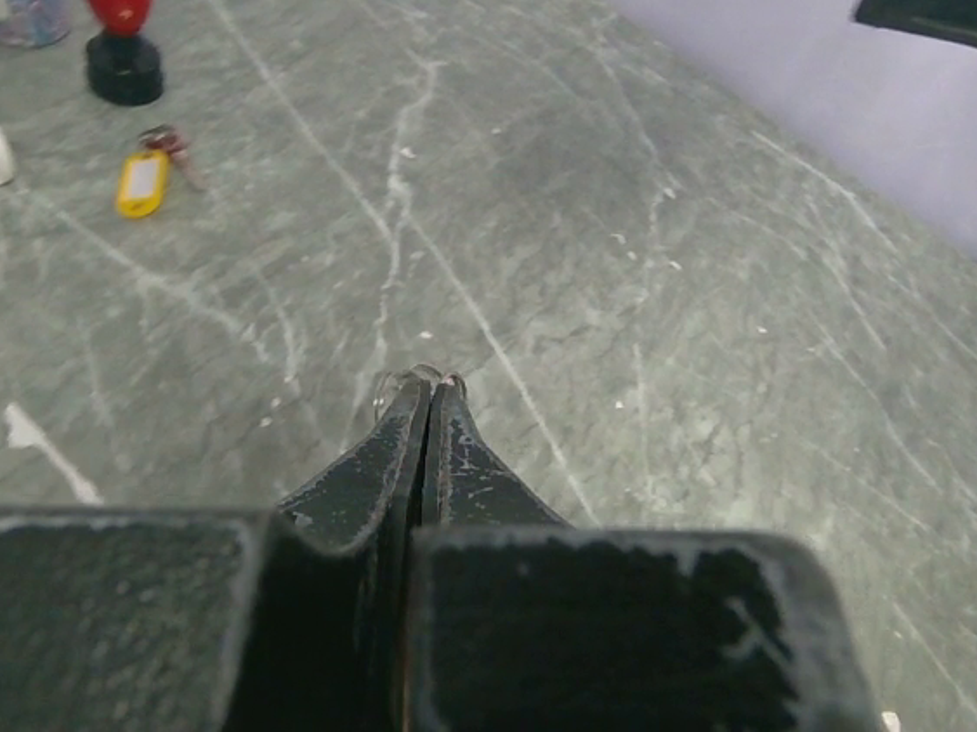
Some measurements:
**Question:** the yellow-tagged key at [143, 181], width
Give it in mm. Digits only.
**Answer:** 23

